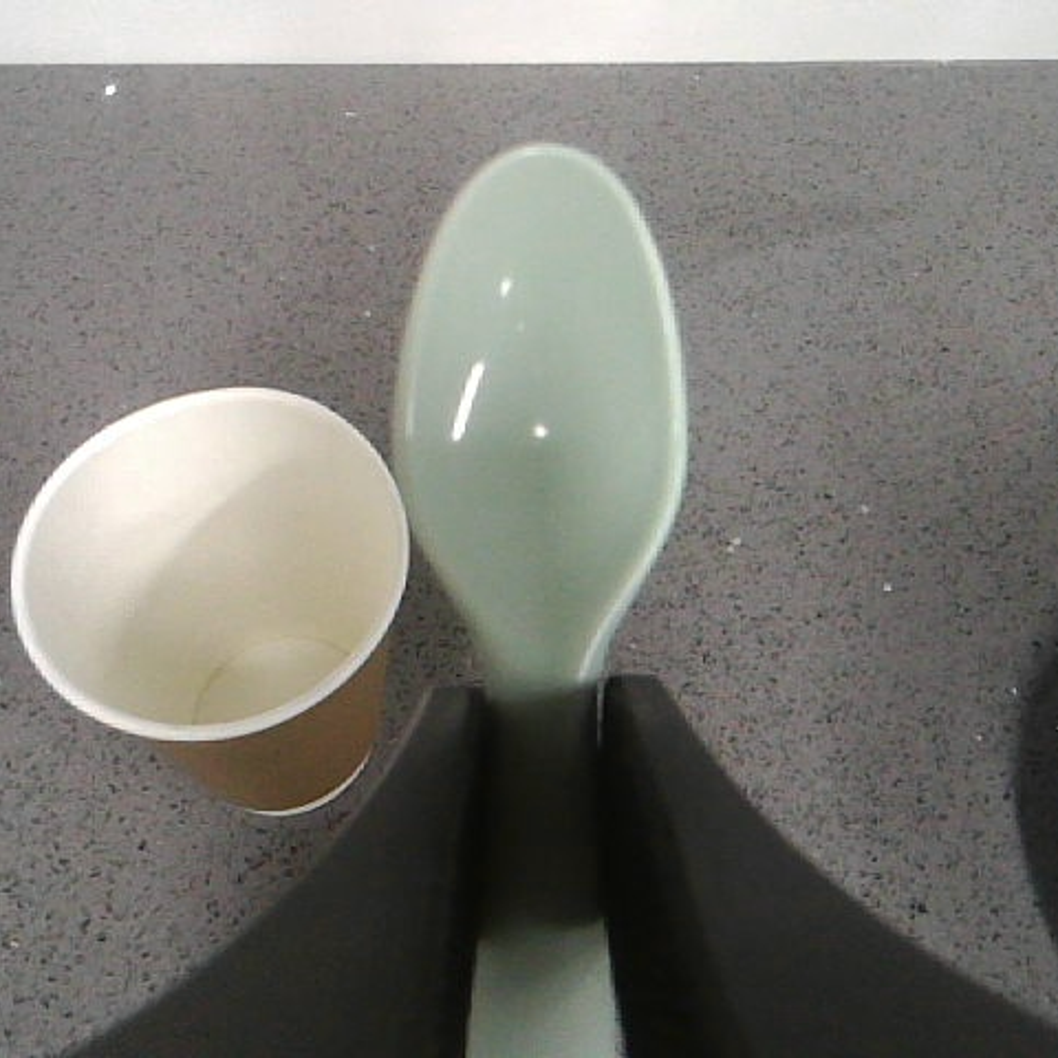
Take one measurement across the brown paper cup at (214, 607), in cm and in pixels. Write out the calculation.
Physical size ~ 8.5 cm
Endpoints: (136, 736), (332, 413)
Apparent size = sqrt((332 - 136)**2 + (736 - 413)**2) = 378 px
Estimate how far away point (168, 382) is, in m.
0.42
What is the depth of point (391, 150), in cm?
48.8
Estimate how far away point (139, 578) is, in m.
0.28
